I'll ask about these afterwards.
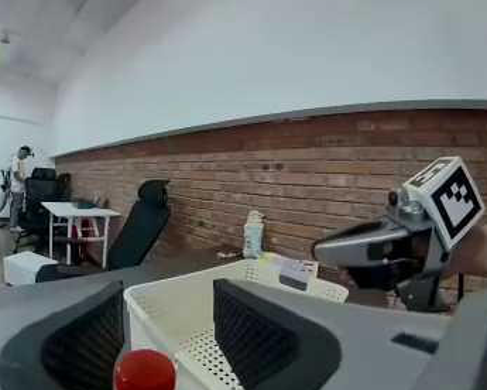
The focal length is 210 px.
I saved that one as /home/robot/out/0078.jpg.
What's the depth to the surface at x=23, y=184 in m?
2.30 meters

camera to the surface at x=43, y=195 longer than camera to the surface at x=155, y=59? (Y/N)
Y

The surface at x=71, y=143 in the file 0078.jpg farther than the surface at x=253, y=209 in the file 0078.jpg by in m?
1.14 meters

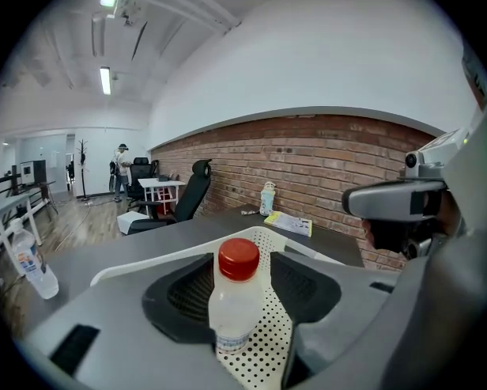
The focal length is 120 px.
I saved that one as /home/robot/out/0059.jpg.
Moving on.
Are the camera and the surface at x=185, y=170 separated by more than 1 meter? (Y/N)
Y

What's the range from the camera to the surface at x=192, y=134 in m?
1.37 meters

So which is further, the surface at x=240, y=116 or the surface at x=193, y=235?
The surface at x=240, y=116

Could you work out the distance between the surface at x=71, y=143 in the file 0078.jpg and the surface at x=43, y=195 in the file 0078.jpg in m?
0.89 meters

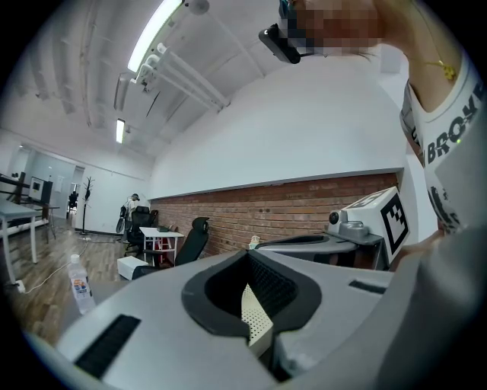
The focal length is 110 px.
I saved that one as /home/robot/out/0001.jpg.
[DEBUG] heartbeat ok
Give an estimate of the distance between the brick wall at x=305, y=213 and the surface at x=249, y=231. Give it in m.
0.53 meters

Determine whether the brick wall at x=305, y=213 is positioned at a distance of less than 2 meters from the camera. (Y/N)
Y

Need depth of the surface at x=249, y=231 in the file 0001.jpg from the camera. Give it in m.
1.09 meters

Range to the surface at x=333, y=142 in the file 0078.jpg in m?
0.99 meters

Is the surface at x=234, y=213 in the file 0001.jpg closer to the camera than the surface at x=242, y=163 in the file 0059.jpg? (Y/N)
N

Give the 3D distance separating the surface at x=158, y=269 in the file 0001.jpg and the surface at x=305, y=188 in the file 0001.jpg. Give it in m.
1.68 meters

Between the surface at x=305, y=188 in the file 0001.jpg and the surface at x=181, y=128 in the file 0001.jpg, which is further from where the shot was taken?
The surface at x=181, y=128 in the file 0001.jpg

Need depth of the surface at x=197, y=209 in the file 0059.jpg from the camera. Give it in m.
1.56 meters

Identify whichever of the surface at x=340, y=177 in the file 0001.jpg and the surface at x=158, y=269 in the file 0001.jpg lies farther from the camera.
The surface at x=158, y=269 in the file 0001.jpg

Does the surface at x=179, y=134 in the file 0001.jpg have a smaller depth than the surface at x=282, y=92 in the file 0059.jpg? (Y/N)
N

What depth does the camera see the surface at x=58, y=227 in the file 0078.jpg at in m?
1.85 meters

